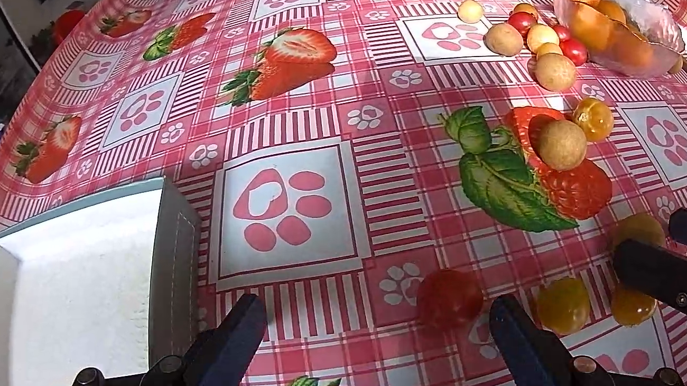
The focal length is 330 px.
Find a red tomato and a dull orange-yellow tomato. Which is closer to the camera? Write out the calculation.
Red tomato: pixel (448, 299), depth ≈ 10.7 cm
Dull orange-yellow tomato: pixel (592, 115), depth ≈ 14.2 cm
Comparison: 10.7 < 14.2
Closer to the camera: red tomato
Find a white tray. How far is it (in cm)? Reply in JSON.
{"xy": [120, 309], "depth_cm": 12.1}
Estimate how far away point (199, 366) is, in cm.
7.0
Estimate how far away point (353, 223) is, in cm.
14.1
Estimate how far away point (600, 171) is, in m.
0.146
